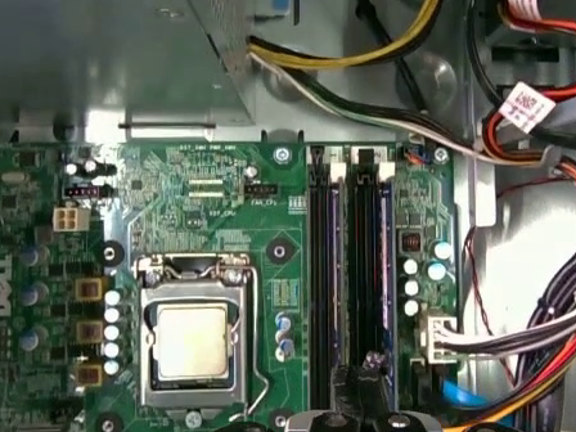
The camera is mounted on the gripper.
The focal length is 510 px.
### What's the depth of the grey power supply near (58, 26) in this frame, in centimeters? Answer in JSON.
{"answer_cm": 11.2}

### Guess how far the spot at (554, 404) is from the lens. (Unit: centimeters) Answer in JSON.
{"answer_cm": 17.7}

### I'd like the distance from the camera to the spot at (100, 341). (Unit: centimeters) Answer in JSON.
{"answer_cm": 22.6}

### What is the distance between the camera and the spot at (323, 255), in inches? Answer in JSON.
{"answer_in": 8.9}

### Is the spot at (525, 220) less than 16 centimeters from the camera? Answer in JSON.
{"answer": false}

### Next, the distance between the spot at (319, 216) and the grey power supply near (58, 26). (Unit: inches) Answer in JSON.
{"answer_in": 5.4}

